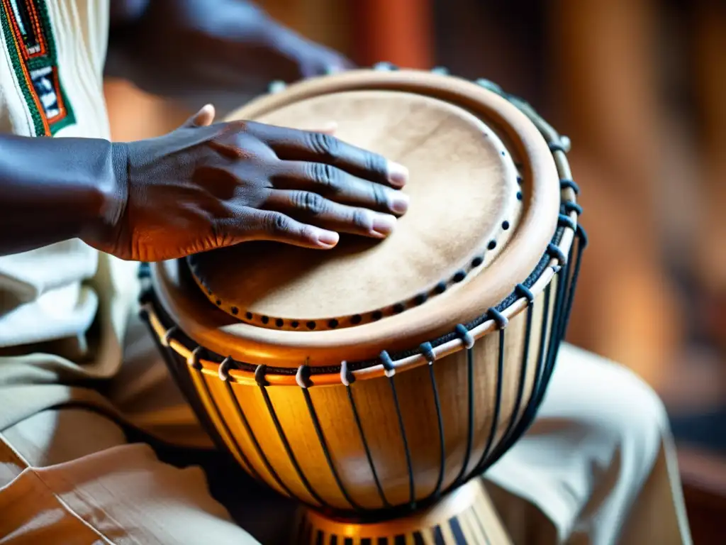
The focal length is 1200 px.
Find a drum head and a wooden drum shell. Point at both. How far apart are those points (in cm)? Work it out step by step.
Drum head: at (399, 271), depth ≈ 78.2 cm
Wooden drum shell: at (381, 399), depth ≈ 77.0 cm
Difference across the image ≈ 8.3 cm
Depth difference = 78.2 - 77.0 = 1.2 cm
Total distance = √(difference across the image² + depth difference²) = √(8.3² + 1.2²) = 8.4 cm
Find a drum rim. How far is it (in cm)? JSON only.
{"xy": [406, 360], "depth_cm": 74.6}
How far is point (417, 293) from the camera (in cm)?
76.2
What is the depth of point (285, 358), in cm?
75.9
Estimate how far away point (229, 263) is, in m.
0.824
